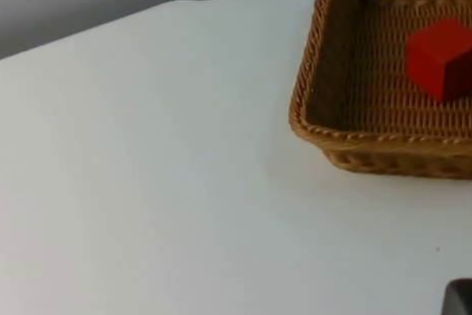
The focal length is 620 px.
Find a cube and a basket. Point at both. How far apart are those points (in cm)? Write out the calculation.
Cube: pixel (445, 59), depth ≈ 54.0 cm
Basket: pixel (373, 77), depth ≈ 61.5 cm
Offset across the image ≈ 4.8 cm
Depth offset = 61.5 - 54.0 = 7.5 cm
Distance = √(offset across the image² + depth offset²) = √(4.8² + 7.5²) = 8.9 cm
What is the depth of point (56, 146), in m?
0.62
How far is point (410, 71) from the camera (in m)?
0.59
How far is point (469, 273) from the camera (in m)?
0.46
